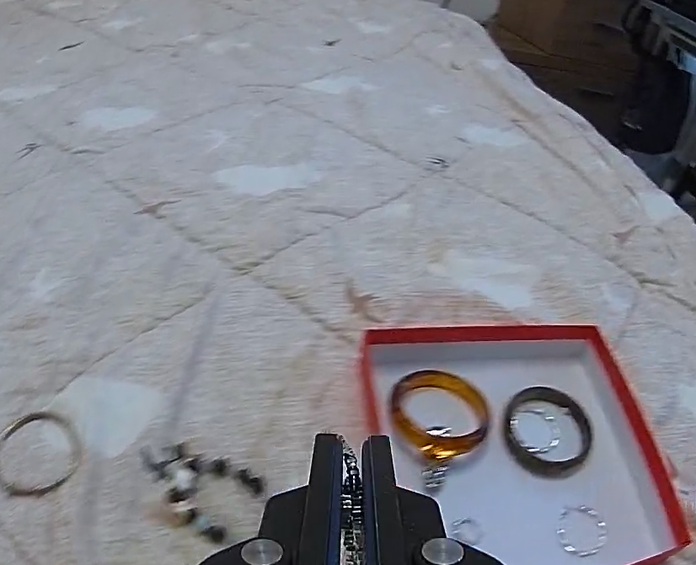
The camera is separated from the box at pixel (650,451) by 12.7 inches.
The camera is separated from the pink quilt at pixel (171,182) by 21.5 inches.
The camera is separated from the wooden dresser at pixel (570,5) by 56.3 inches.
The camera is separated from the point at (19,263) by 16.5 inches.
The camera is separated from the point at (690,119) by 61.2 inches.
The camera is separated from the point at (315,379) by 14.5 inches.
